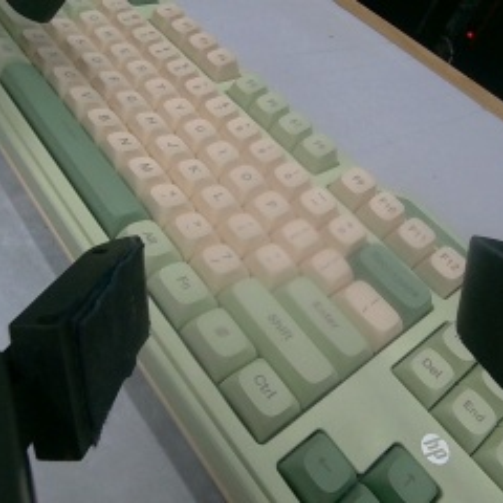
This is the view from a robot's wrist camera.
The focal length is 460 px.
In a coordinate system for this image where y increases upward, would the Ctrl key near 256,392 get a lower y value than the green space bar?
yes
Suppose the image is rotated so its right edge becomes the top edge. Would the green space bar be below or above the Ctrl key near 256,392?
below
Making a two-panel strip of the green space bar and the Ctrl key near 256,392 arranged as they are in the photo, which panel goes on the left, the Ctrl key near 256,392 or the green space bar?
the green space bar
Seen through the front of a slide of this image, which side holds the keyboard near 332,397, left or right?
right
